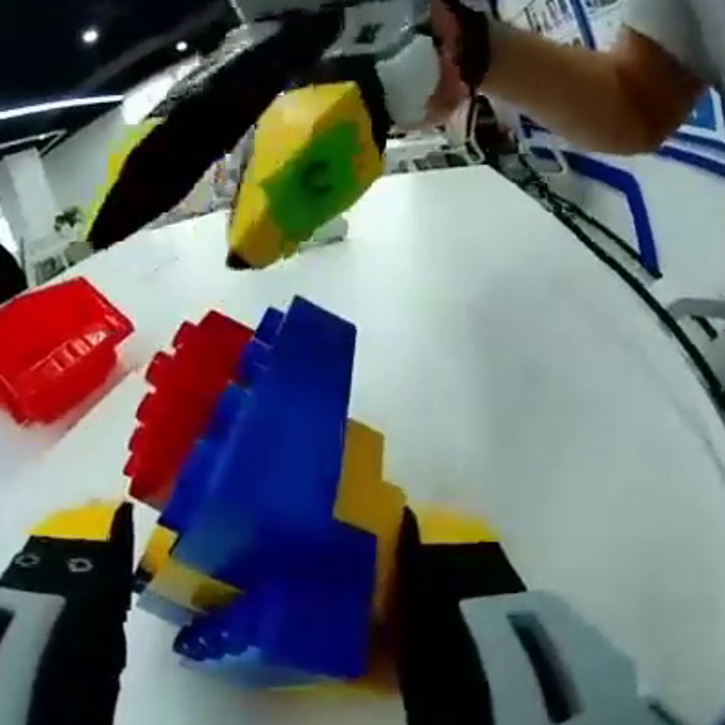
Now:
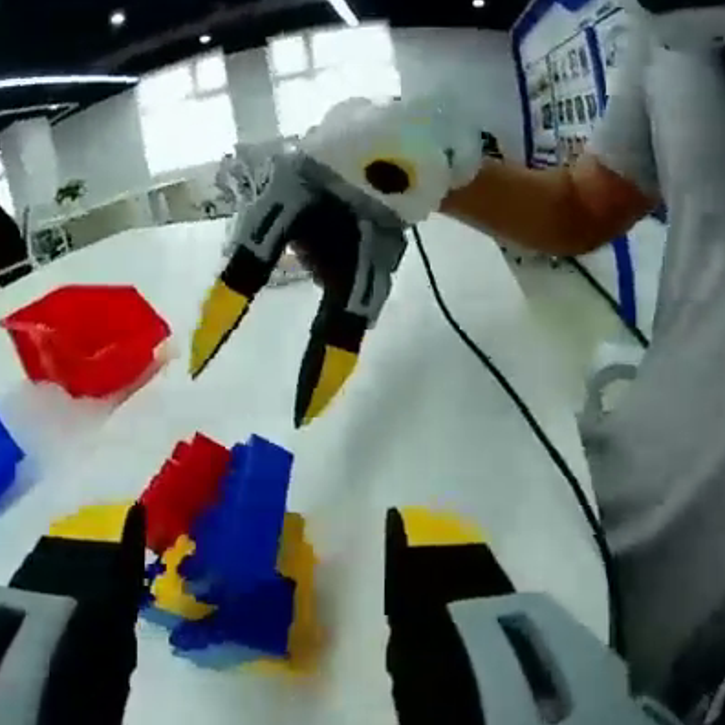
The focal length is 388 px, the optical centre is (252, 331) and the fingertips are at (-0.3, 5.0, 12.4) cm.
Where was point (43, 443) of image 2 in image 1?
out of view
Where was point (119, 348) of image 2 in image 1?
[73, 355]
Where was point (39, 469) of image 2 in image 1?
out of view
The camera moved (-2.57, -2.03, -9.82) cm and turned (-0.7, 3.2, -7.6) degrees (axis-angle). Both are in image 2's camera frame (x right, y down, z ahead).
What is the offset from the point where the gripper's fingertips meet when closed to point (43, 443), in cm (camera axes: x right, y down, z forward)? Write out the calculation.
Match in image 1: out of view, so can't triangulate
Depth ≈ 29.7 cm
Right of the camera ≈ -18.6 cm
Down from the camera ≈ 10.0 cm
Offset = (right, down, depth) − fingertips = (-18.6, 10.0, 29.7) − (-0.3, 5.0, 12.4) = (-18.3, 5.0, 17.3) cm
Between the fingers? no
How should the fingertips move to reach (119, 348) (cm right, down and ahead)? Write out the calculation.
Match in image 1: (73, 355)
Lens distortion: too large to triangulate
Depth ≈ 35.0 cm
Right of the camera ≈ -12.5 cm
Down from the camera ≈ 1.6 cm
Offset = (right, down, depth) − fingertips = (-12.5, 1.6, 35.0) − (-0.3, 5.0, 12.4) = (-12.2, -3.4, 22.6) cm
Between the fingers? no
